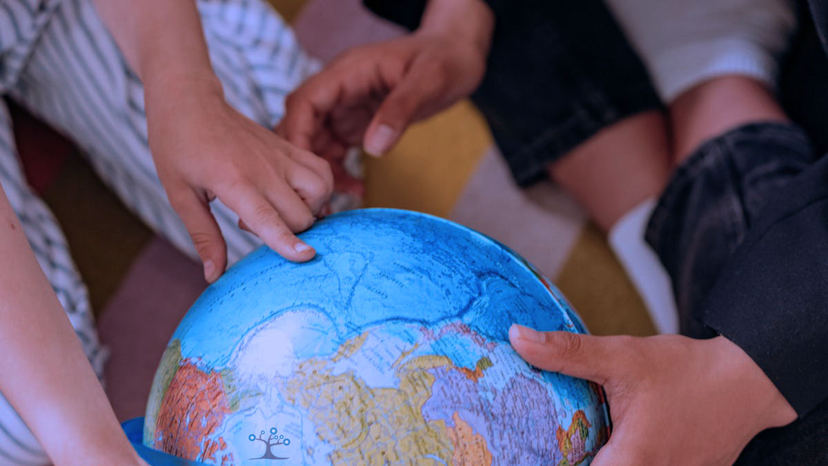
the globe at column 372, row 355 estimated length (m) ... 0.290
